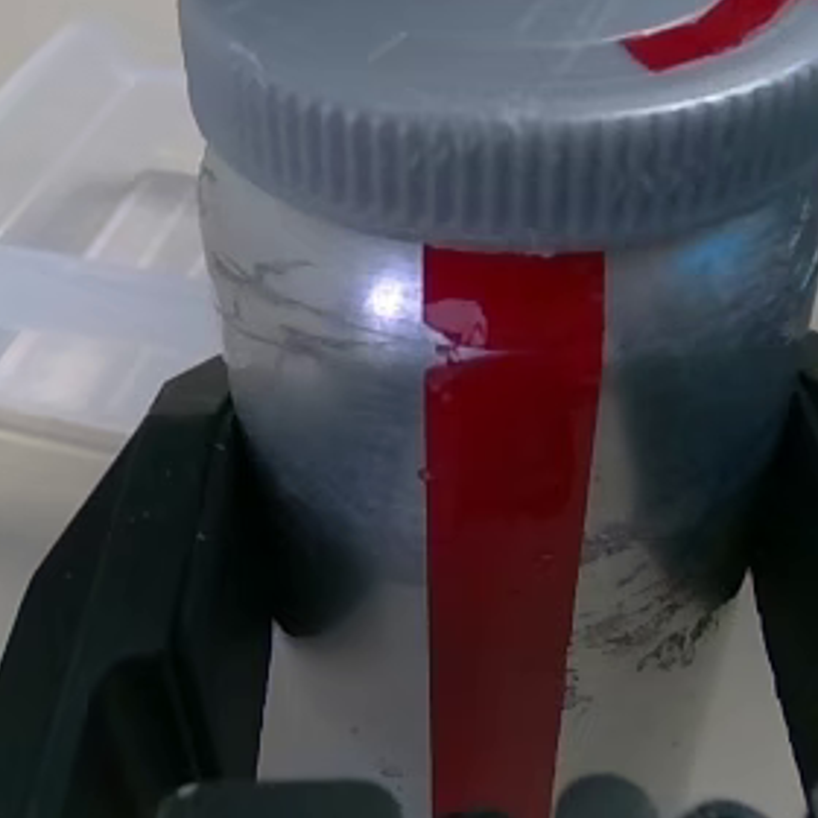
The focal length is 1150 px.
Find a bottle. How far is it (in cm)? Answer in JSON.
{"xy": [518, 407], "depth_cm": 7.9}
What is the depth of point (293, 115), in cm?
7.1
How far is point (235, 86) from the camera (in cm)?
7.5
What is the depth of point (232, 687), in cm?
9.0
